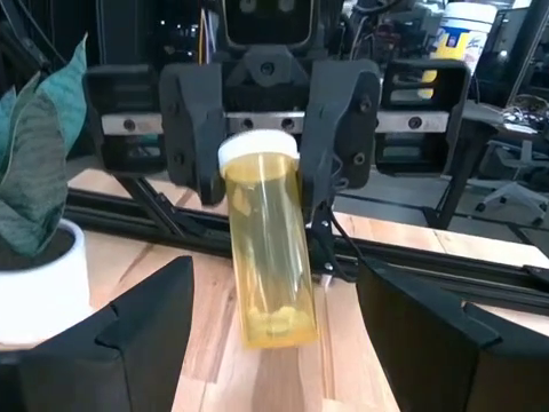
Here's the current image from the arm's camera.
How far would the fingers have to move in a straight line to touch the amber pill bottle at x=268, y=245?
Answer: 0.8 centimeters.
